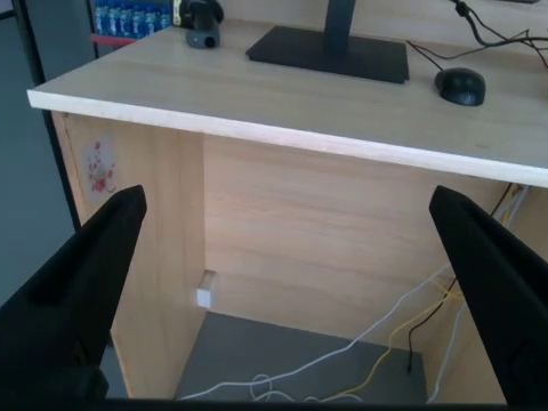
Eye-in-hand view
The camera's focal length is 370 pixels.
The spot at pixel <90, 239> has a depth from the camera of 0.10 m.
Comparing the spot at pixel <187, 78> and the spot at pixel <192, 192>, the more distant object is the spot at pixel <192, 192>.
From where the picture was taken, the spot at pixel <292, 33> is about 0.60 m away.
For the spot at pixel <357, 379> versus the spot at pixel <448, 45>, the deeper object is the spot at pixel <357, 379>.
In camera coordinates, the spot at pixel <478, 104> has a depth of 0.45 m.
